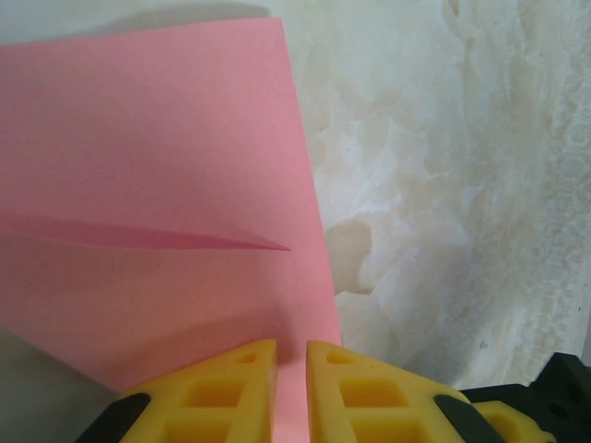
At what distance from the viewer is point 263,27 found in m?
0.08

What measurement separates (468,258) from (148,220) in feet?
0.53

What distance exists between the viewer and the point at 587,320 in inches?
20.32

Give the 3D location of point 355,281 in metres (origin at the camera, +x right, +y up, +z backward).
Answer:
(0.022, -0.019, -0.120)

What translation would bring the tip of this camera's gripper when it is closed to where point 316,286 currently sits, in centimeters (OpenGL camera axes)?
(0.7, 1.6, -1.3)

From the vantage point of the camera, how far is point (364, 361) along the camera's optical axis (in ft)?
0.25

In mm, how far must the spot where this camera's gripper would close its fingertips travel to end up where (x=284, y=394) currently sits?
19

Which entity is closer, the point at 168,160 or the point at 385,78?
the point at 168,160

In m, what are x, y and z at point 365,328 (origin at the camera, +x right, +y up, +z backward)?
(0.027, -0.037, -0.128)

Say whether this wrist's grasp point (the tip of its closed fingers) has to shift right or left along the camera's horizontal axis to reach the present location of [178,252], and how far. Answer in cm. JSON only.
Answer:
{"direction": "left", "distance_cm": 2.4}

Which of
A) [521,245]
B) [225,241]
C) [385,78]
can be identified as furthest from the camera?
[521,245]

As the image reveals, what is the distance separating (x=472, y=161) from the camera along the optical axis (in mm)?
167

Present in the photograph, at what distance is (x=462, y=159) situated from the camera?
159 mm

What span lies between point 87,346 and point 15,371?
0.01m

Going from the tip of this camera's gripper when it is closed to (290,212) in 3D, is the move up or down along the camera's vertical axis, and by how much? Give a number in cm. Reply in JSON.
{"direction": "up", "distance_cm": 3.7}

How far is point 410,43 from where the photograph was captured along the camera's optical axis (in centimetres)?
11.9

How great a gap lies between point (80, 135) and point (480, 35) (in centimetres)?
16.1

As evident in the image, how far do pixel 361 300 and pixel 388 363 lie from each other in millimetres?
38

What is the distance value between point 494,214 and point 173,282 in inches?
7.16

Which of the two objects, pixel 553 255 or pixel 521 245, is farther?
pixel 553 255

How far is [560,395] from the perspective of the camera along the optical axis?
124 mm

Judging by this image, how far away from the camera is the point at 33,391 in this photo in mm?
62

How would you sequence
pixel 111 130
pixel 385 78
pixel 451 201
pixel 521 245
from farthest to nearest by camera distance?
pixel 521 245 → pixel 451 201 → pixel 385 78 → pixel 111 130

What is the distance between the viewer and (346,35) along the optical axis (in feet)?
0.32

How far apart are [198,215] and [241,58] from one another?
35mm

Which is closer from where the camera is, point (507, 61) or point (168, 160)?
point (168, 160)

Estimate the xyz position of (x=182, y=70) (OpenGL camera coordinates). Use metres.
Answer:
(-0.021, 0.030, -0.070)
